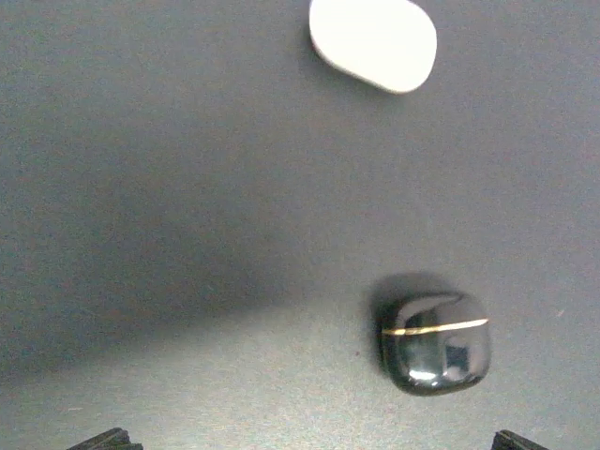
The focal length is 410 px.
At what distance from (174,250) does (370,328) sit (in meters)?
0.09

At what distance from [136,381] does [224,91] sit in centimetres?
12.0

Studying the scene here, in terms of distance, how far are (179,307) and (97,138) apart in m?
0.07

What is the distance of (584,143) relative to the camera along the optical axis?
0.26m

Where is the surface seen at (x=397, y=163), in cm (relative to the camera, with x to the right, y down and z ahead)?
(4.9, -3.1, 20.3)

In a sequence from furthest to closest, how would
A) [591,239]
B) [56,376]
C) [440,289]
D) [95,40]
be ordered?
[591,239] → [440,289] → [95,40] → [56,376]

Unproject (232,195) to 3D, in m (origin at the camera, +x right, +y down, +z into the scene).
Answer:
(-0.028, -0.012, 0.171)

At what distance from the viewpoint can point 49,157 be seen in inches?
5.88

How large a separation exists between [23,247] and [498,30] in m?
0.27

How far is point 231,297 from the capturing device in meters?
0.16

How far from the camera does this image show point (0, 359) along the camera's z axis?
0.441 feet

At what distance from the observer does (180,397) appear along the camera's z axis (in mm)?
151

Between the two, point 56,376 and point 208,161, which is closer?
point 56,376

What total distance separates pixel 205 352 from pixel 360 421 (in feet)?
0.24

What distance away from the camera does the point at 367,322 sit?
183mm

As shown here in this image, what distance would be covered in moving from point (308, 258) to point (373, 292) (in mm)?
35

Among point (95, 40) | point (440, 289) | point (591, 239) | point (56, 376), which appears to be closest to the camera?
point (56, 376)

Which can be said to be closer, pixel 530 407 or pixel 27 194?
pixel 27 194

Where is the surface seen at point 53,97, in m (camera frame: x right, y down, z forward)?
(-0.091, -0.047, 0.153)

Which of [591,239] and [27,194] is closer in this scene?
[27,194]

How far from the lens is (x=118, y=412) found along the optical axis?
14.3 centimetres

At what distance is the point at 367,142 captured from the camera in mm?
199

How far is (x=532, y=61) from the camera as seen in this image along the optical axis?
0.25 m
